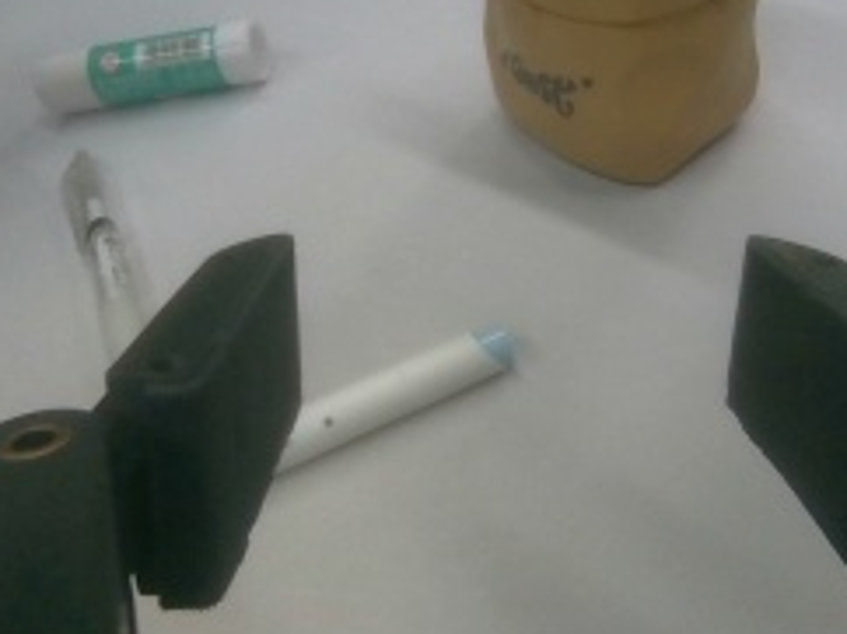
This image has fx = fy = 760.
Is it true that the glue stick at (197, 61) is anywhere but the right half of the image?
yes
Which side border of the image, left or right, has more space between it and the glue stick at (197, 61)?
right
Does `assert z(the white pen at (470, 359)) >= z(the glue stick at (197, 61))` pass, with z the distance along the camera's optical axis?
no
